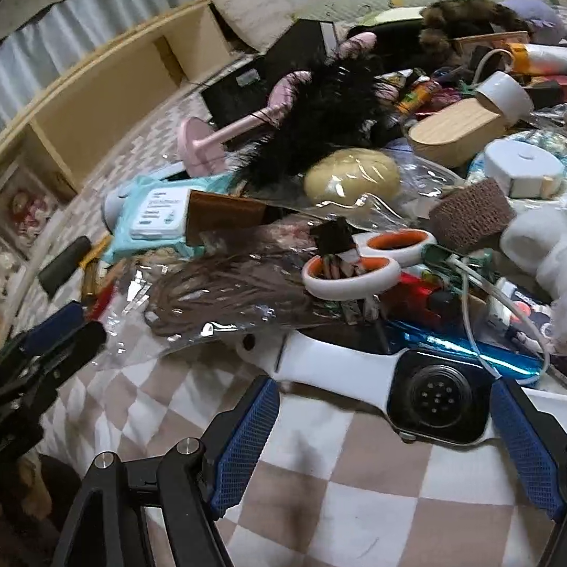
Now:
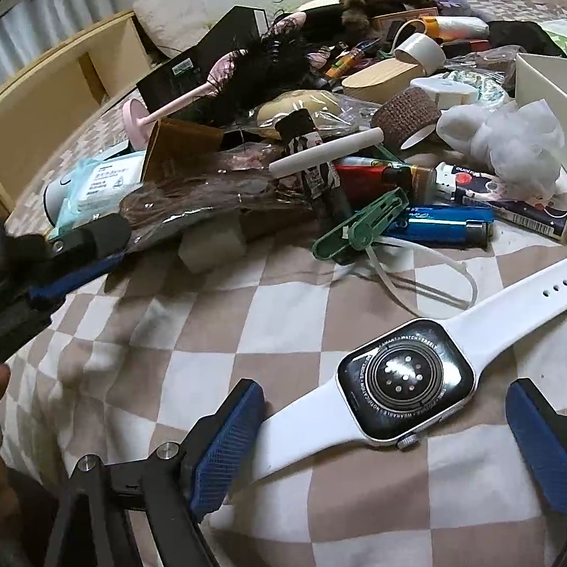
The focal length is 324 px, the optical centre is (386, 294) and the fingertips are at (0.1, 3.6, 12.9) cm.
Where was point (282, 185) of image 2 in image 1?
[317, 298]
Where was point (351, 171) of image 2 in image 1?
[396, 284]
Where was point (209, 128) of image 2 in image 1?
[248, 199]
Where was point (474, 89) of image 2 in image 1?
[559, 165]
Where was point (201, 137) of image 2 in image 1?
[238, 211]
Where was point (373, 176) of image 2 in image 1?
[419, 297]
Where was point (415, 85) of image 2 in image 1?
[489, 161]
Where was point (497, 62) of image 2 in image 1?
out of view
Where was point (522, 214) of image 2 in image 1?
out of view
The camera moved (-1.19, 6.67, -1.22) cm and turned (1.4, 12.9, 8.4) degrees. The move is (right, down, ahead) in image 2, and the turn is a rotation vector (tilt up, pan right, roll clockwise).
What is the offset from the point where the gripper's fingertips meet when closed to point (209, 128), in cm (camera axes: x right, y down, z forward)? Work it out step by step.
In image 1: (248, 199)
Lens distortion: too large to triangulate
Estimated depth ≈ 15.6 cm
Right of the camera ≈ -10.7 cm
Down from the camera ≈ -10.1 cm
Offset = (right, down, depth) - fingertips = (-10.7, -10.1, 15.6) - (0.1, 3.6, 12.9) = (-10.8, -13.7, 2.7) cm
Would closing now pinch that exact spot? no
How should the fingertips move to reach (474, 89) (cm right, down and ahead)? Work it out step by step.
In image 1: (559, 165)
Lens distortion: too large to triangulate
Estimated depth ≈ 19.6 cm
Right of the camera ≈ 6.5 cm
Down from the camera ≈ -15.0 cm
Offset = (right, down, depth) - fingertips = (6.5, -15.0, 19.6) - (0.1, 3.6, 12.9) = (6.4, -18.6, 6.7) cm
Would closing now pinch that exact spot? no
